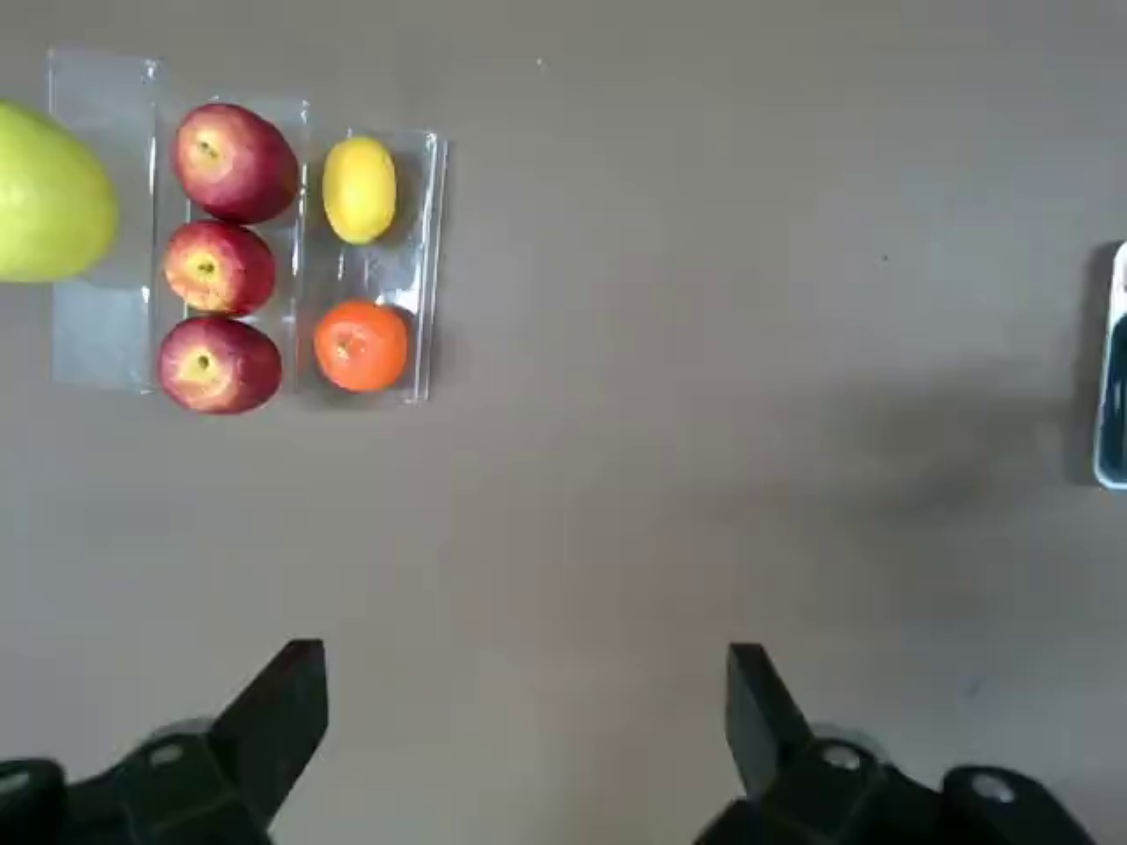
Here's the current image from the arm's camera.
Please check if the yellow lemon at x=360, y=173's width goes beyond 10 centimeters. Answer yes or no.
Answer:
no
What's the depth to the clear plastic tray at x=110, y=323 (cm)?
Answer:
Close to 50 centimeters.
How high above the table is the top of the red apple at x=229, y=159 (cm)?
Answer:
It reaches 16 centimeters.
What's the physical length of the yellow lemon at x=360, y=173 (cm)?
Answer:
About 8 centimeters.
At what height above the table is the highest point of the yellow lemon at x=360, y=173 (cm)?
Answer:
It reaches 8 centimeters.
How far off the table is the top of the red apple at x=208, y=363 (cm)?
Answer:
Its top is 15 centimeters up.
